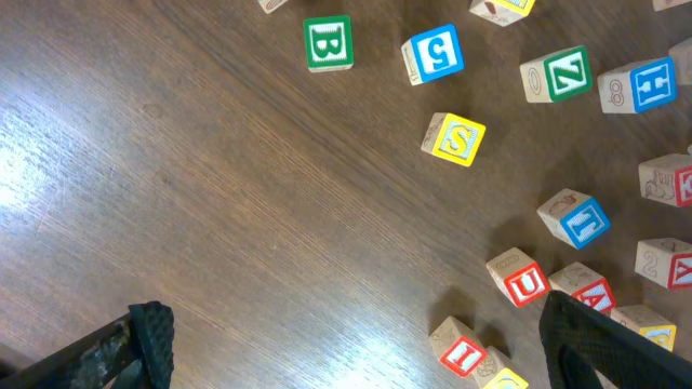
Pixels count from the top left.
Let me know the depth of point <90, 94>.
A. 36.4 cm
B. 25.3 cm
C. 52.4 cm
B
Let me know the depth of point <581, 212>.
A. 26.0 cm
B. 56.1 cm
A
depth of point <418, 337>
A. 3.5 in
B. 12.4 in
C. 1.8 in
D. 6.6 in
B
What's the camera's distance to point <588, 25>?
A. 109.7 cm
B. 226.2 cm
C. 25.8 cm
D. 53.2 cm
C
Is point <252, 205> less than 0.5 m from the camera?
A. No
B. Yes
B
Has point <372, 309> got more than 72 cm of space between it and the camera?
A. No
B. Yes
A
